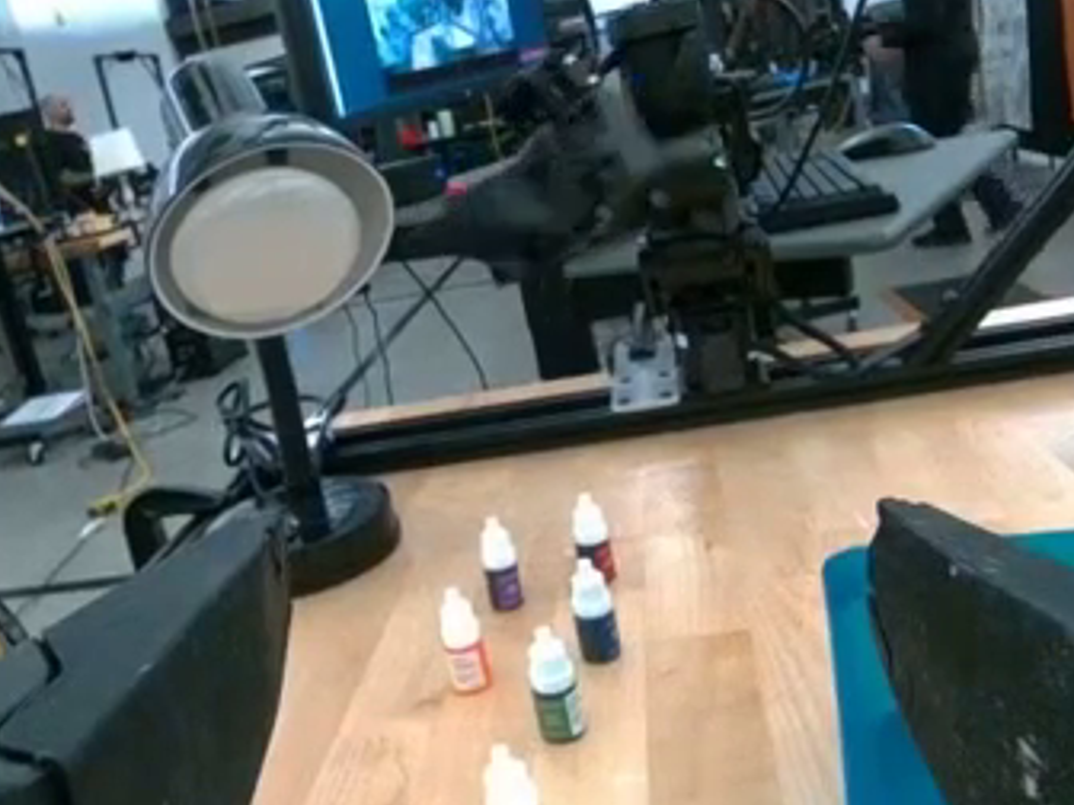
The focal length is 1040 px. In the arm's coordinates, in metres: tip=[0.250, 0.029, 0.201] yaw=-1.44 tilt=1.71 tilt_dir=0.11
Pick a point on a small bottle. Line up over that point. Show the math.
Small bottle: at (554, 682)
Where the gripper would land: below the image
Error right in the image ≈ -0.018 m
Error up in the image ≈ 0.284 m
Image right, in the arm's axes = (cos(yaw), sin(yaw)) = (cos(-1.44), sin(-1.44)) = (0.130, -0.991)
Image up, in the arm's axes = (-sin(yaw), cos(yaw)) = (0.991, 0.130)
Move = error right × image right + error up × image up = -0.018 × (0.130, -0.991) + 0.284 × (0.991, 0.130) = (0.279, 0.055) m
Goal = tip + move = (0.250, 0.029) + (0.279, 0.055) = (0.529, 0.084) m
Distance to move = √(0.279² + 0.055²) = 0.284 m
Lined up before moving (within 0.02 m)? 0.284 ≥ 0.02, so no
